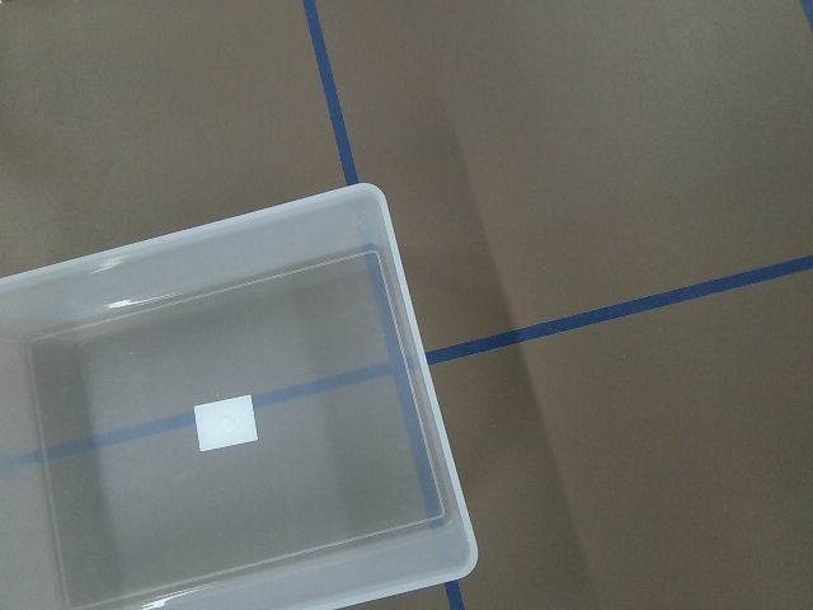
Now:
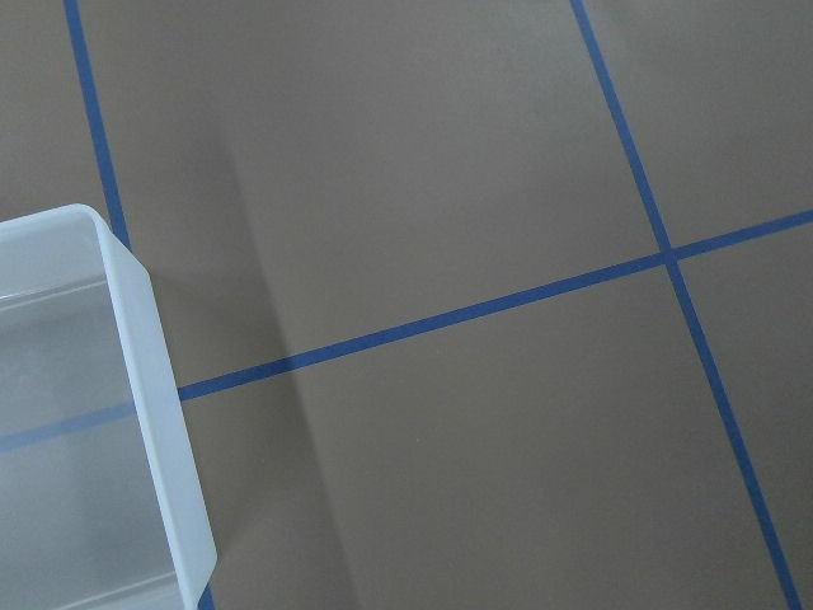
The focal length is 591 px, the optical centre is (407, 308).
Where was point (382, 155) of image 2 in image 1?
[602, 138]
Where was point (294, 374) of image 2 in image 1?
[521, 346]
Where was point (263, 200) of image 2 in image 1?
[489, 182]
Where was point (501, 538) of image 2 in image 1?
[726, 512]
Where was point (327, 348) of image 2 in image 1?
[551, 323]
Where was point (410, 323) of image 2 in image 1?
[633, 301]
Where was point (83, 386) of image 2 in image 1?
[331, 351]
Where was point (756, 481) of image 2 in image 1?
out of view
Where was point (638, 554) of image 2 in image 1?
out of view
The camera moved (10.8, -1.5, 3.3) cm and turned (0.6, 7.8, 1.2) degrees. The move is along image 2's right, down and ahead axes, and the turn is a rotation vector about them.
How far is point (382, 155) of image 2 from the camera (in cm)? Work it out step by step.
In image 1: (602, 138)
Lens distortion: small
Without the rotation = (602, 138) rotated by (-0.6, -7.8, -1.2) degrees = (512, 147)
Parallax in x = 512 - 382 = 130 px
Pixels from centre = 512 - 407 = 105 px
Depth = (focal length * move right - pixels from centre * move ahead) / parallax = (591 * 10.8 - 105 * 3.3) / 130 = (6382.8 - 346.5) / 130 = 6036.3 / 130 = 46.4 cm
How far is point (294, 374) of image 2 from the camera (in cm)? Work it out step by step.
In image 1: (521, 346)
Lens distortion: small
Without the rotation = (521, 346) rotated by (-0.6, -7.8, -1.2) degrees = (440, 350)
Parallax in x = 440 - 294 = 146 px
Pixels from centre = 440 - 407 = 33 px
Depth = (focal length * move right - pixels from centre * move ahead) / parallax = (591 * 10.8 - 33 * 3.3) / 146 = (6382.8 - 108.9) / 146 = 6273.9 / 146 = 43.0 cm
